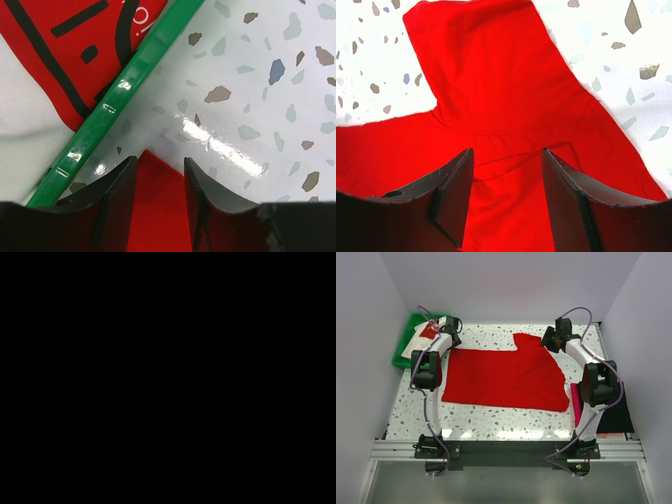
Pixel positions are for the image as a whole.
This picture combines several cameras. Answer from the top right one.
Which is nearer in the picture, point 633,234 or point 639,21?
point 633,234

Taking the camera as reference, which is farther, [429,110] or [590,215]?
[429,110]

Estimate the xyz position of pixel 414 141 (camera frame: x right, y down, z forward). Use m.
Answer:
(-0.130, 0.022, 0.316)

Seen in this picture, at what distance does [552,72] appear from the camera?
21.5 cm

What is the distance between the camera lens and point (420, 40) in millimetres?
272

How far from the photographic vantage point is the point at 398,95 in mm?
315

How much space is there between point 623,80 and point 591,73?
29mm

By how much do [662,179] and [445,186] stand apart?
0.669 ft

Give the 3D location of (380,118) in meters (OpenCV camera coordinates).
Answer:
(-0.193, -0.012, 0.341)

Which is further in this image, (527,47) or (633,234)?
(527,47)

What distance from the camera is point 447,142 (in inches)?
11.43

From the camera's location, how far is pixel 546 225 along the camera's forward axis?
0.811ft

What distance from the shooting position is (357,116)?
0.366 metres

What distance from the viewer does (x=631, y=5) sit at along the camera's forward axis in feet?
0.586

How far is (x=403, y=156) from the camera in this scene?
13.12 inches

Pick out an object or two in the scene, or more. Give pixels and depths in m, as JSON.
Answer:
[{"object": "back sleeve", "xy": [494, 75], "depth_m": 0.241}]

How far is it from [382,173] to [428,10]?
0.269m

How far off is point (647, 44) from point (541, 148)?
0.136 meters
